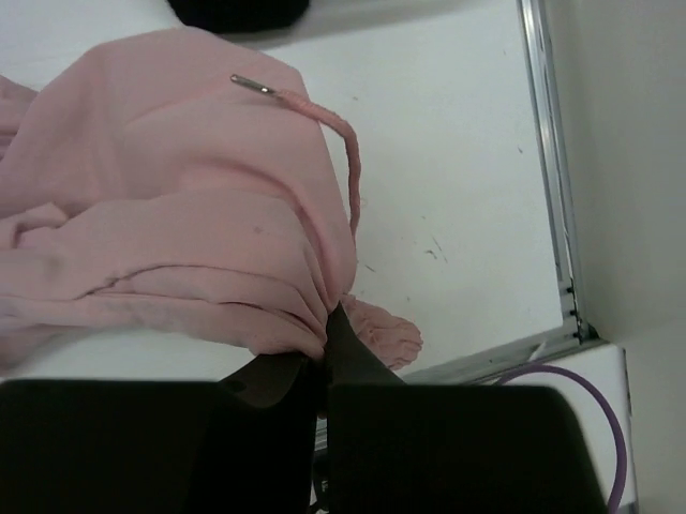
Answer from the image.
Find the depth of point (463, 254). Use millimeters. approximately 458 mm
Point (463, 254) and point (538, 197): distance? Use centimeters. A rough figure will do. approximately 11 cm
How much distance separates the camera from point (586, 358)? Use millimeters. approximately 504 mm
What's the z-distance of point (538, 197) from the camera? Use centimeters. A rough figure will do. approximately 47 cm
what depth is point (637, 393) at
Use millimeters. approximately 501 mm
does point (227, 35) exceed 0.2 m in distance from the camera yes
